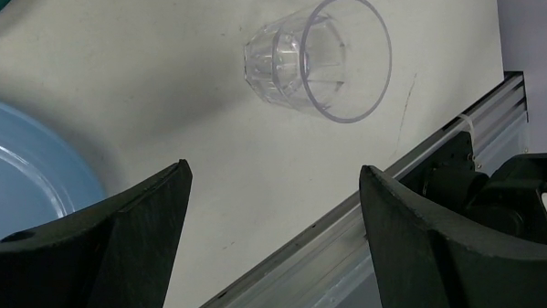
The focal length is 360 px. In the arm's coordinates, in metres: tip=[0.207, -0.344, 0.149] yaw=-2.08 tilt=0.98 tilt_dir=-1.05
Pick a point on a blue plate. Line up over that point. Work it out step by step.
Blue plate: at (47, 183)
Spot straight below the gripper: (165, 138)
Gap right in the picture: about -0.073 m
Gap up in the picture: about -0.021 m
Picture right, in the arm's axes = (cos(yaw), sin(yaw)) = (cos(-2.08), sin(-2.08)) = (-0.487, -0.873)
Picture up, in the arm's axes = (-sin(yaw), cos(yaw)) = (0.873, -0.487)
Move = gap right * picture right + gap up * picture up = -0.073 * (-0.487, -0.873) + (-0.021) * (0.873, -0.487) = (0.017, 0.074) m
Goal = tip + move = (0.207, -0.344) + (0.017, 0.074) = (0.224, -0.270) m
Length of the move = sqrt(0.017^2 + 0.074^2) = 0.076 m
Lined up before the move (within 0.02 m)? 0.076 >= 0.02, so no
